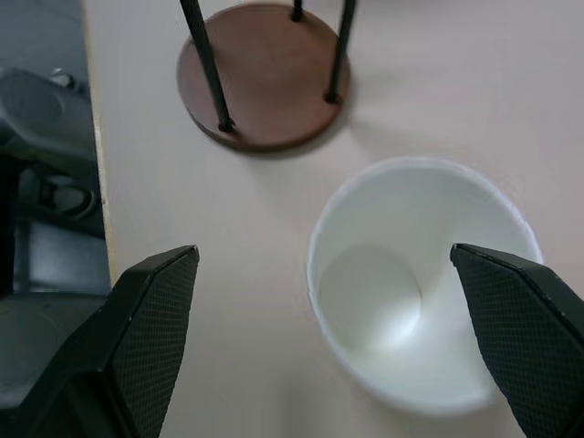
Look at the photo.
How far is the spot at pixel (376, 111) from where the picture was taken?

22.1 centimetres

Need depth of the spot at pixel (164, 381) from the camera.

7.5 centimetres

Quick one: the spot at pixel (137, 286) or the spot at pixel (51, 128), which is farther out from the camera?

the spot at pixel (51, 128)

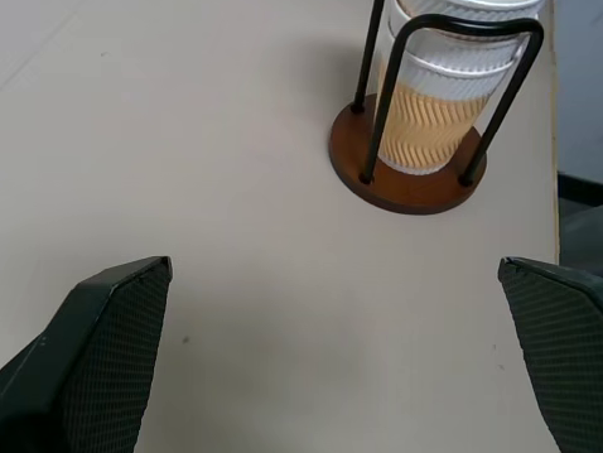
How far is the spot at pixel (61, 357) from where the picture was taken?

6.1 centimetres

Need depth of the spot at pixel (295, 119) from the camera.

35.2 centimetres

Quick one: the spot at pixel (457, 100) or the spot at pixel (569, 385), which is farther out from the camera?

the spot at pixel (457, 100)

